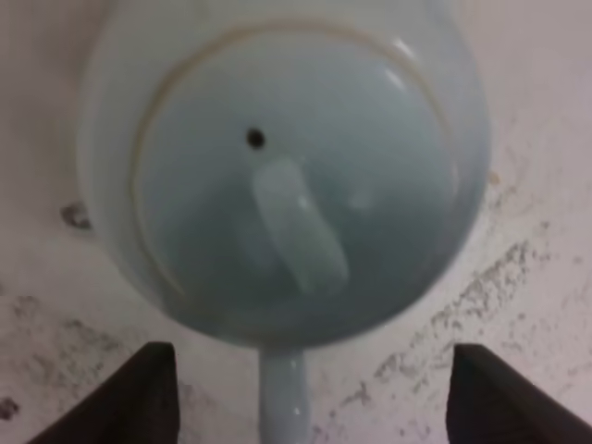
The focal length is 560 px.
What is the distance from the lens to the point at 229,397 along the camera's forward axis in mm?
186

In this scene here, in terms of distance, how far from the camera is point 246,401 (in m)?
0.187

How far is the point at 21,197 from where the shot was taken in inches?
5.97

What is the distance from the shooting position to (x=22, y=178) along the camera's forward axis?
0.491 ft

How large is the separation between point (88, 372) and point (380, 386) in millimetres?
95

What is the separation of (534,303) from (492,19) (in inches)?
3.62

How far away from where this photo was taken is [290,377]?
0.184 metres

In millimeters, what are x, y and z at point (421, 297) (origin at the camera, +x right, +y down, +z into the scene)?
(38, 23, 174)

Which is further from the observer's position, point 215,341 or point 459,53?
point 215,341

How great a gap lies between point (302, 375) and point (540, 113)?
10.8 centimetres

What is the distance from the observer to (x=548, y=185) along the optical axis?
0.170 meters

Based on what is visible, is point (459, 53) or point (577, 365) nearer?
point (459, 53)

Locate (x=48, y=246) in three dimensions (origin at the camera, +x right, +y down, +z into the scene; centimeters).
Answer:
(-6.9, 0.7, 15.8)

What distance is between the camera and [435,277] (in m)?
0.171

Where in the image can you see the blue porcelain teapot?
[287,175]

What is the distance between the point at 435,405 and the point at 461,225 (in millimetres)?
70

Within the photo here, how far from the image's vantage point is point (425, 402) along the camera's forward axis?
0.196m
